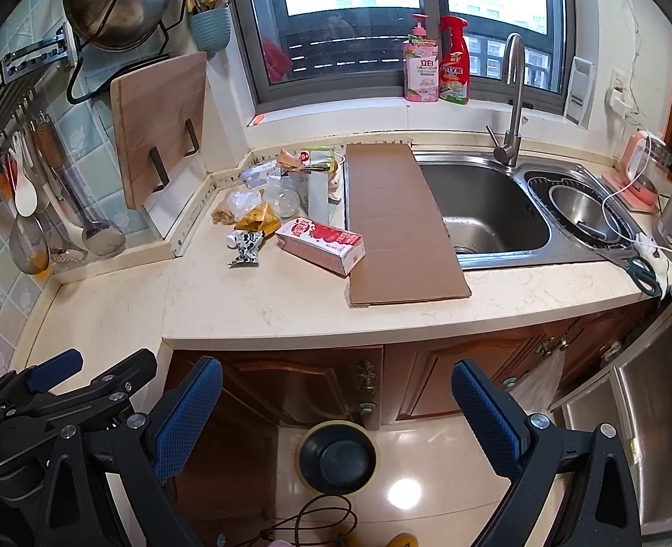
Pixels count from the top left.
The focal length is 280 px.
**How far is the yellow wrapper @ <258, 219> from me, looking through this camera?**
The depth is 450 mm.

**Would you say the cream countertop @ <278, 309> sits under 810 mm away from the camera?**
yep

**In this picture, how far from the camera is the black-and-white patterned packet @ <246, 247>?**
I'd estimate 435 mm.

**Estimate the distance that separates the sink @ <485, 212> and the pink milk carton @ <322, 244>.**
I get 528 mm.

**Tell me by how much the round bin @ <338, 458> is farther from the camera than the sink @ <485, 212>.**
154 mm behind.

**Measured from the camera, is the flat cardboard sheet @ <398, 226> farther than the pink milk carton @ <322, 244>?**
yep

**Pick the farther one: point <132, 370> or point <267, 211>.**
My answer is point <267, 211>.

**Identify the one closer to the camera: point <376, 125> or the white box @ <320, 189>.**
I'd say the white box @ <320, 189>.

